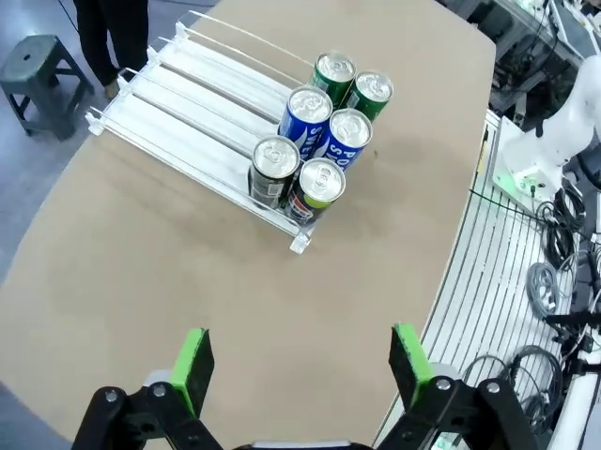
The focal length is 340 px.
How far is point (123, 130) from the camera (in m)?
0.448
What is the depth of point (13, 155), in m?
1.198
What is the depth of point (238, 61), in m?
0.526
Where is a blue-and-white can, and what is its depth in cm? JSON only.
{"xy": [349, 131], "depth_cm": 36.5}
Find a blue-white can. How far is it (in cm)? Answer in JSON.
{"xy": [307, 112], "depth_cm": 36.1}
